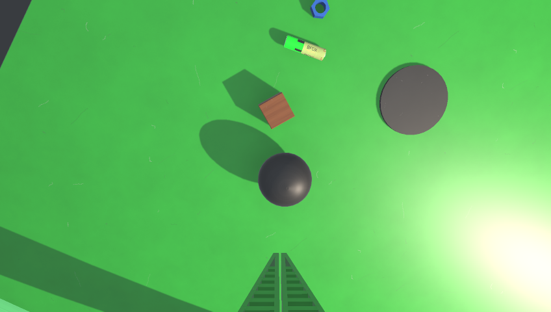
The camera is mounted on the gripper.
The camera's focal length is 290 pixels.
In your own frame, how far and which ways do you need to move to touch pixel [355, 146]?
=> 4.1 inches to the right, 0.3 inches up and 10.0 inches forward to reach pixel [355, 146].
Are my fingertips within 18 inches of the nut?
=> Yes.
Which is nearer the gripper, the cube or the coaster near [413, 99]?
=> It would be the cube.
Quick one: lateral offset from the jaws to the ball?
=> Close to 0.3 inches to the right.
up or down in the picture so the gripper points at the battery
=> Direction: up.
